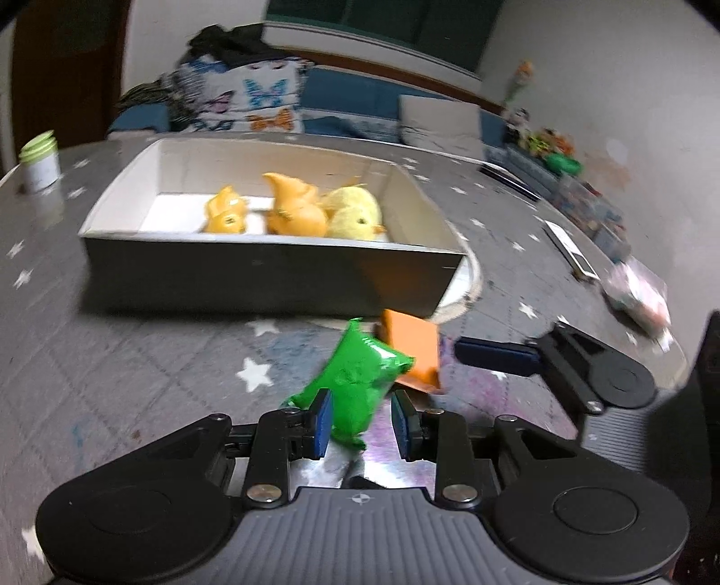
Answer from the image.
**Question:** The grey box at (270,279) is how far from the camera (centimetres)?
**Answer:** 21.6 centimeters.

**Question:** The green packet at (360,383) is how far from the camera (centimetres)?
**Answer:** 18.5 centimeters.

**Question:** The point at (461,173) is how far from the camera (centimetres)?
**Answer:** 64.3 centimeters.

